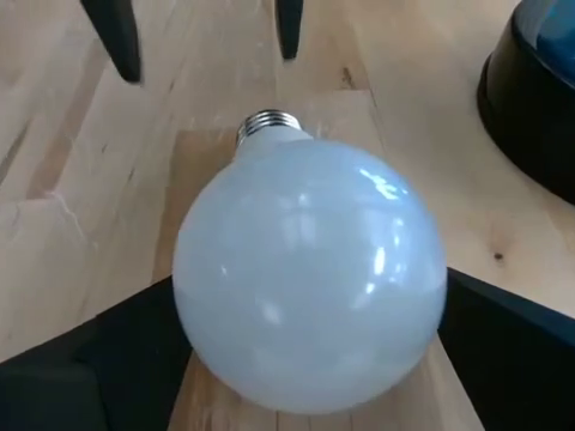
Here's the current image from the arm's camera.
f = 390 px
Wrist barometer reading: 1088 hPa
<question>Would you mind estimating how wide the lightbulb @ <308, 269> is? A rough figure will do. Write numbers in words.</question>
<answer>five centimetres</answer>
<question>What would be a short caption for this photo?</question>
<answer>Round white bulb on a table</answer>
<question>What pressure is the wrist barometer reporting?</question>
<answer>The wrist barometer reports 1088 hPa.</answer>
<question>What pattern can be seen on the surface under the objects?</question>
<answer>Wood grain with knots</answer>
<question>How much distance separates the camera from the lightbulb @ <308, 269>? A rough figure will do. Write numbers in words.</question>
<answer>seven centimetres</answer>
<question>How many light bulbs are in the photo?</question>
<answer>One</answer>
